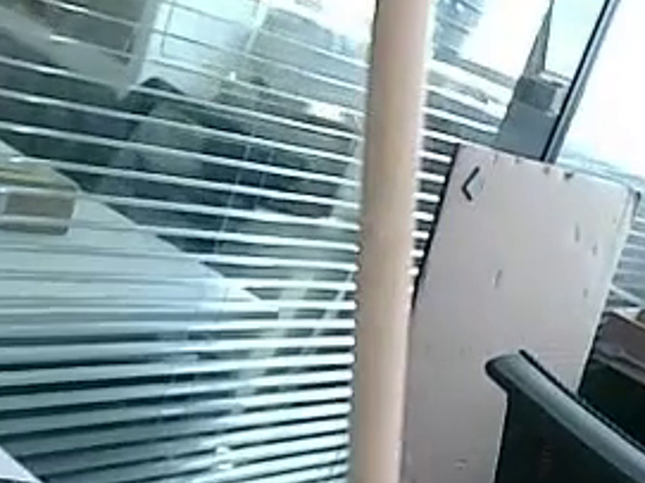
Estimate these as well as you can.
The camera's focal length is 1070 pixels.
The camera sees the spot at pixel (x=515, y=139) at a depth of 48.8 in.
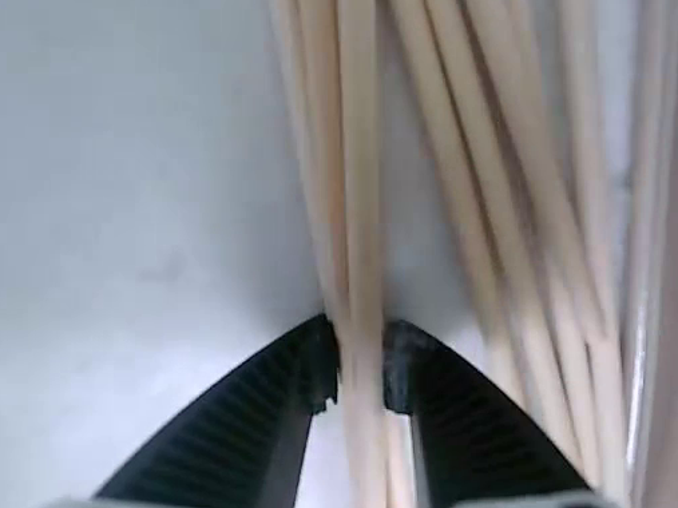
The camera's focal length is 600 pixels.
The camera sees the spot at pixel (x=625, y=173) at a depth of 5.4 in.
